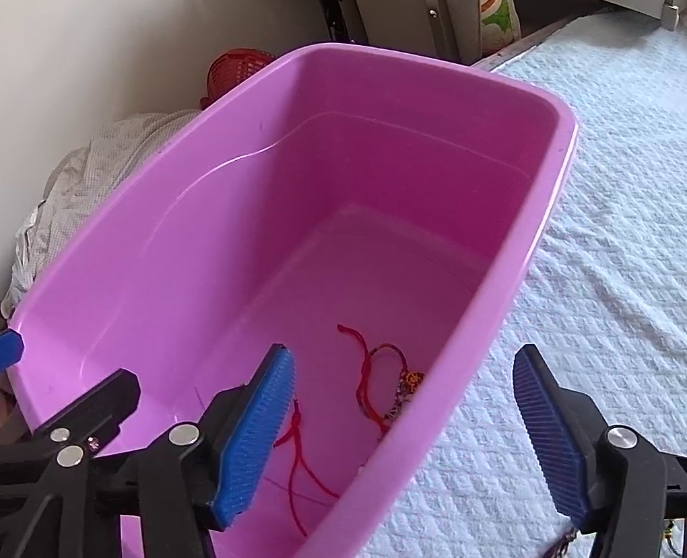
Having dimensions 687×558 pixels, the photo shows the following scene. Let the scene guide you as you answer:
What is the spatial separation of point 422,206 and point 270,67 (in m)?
0.194

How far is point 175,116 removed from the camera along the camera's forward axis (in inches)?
34.06

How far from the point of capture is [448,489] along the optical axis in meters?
0.281

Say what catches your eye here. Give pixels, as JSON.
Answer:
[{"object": "red cord bracelet", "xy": [365, 371]}]

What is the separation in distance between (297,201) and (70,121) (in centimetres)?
90.6

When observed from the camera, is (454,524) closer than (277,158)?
Yes

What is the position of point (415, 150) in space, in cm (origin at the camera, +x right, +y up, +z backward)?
(6.1, 11.2, -34.4)

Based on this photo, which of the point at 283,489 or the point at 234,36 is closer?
the point at 283,489

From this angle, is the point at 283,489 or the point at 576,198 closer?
the point at 283,489

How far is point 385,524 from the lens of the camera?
0.276 m

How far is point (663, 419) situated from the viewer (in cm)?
25.7

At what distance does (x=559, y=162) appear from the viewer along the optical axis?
200 millimetres

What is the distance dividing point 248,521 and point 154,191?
26.9 cm

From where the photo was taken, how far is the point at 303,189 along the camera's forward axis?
0.405 meters

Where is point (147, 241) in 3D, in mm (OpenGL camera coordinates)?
(-150, 26, -289)

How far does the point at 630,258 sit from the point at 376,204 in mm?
273

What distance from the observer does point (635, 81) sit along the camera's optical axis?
0.508 meters

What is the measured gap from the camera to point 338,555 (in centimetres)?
12.1
